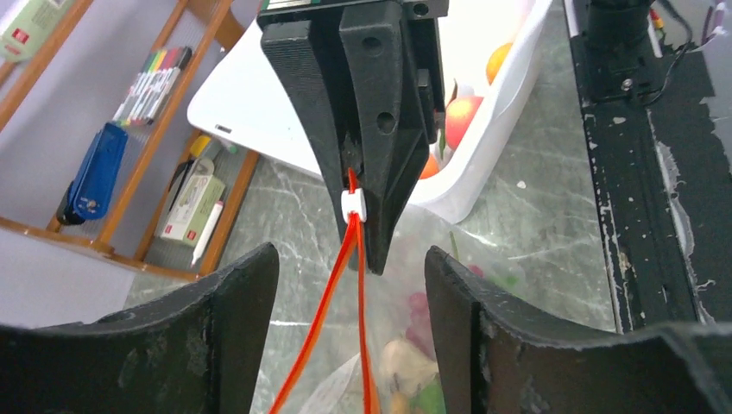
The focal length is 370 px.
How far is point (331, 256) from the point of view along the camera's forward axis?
19.72 inches

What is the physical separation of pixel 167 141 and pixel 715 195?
780 mm

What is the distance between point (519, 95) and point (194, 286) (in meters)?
0.405

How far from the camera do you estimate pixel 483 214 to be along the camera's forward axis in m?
0.441

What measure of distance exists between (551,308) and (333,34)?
0.344 m

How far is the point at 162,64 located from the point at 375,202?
1.820 ft

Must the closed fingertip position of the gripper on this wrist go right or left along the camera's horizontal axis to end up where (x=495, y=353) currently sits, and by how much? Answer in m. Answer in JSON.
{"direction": "right", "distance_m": 0.031}

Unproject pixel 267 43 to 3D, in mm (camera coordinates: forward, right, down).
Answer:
(142, -38, -64)

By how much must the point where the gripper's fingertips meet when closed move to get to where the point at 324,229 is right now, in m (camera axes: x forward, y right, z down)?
(0.374, -0.051, 0.011)

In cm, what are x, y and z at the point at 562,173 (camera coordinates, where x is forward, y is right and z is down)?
(42.4, 22.6, -4.1)

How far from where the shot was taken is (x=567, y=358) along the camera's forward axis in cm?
4.6

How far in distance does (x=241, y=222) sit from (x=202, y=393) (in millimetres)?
537

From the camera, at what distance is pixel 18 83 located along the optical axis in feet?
1.356

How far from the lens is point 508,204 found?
17.07 inches

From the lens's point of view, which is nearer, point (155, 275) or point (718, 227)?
point (718, 227)

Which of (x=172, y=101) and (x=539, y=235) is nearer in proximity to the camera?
(x=539, y=235)

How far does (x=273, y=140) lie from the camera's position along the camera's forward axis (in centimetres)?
42.5

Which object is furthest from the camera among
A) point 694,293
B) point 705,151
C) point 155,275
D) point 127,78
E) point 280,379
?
point 127,78

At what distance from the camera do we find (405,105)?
0.168 metres

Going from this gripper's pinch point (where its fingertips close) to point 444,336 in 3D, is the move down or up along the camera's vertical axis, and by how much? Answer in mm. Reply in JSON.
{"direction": "down", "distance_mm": 22}

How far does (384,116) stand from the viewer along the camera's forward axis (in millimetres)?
159

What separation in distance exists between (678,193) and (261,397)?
509 millimetres

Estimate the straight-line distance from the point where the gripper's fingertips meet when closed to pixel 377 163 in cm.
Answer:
4.4

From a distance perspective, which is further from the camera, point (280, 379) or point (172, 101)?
point (172, 101)

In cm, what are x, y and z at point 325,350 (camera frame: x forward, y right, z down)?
(44.6, -4.7, 17.0)

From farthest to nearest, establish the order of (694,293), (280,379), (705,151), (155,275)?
(155,275)
(280,379)
(705,151)
(694,293)

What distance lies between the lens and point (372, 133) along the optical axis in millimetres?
161
